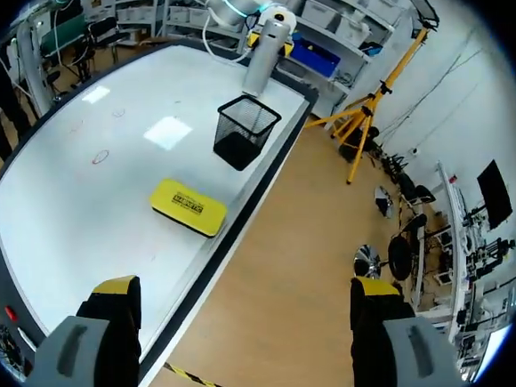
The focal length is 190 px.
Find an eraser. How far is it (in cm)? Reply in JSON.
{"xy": [188, 206], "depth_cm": 25.4}
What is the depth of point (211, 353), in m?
0.762
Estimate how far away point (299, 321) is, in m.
0.950
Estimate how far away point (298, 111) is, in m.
0.476
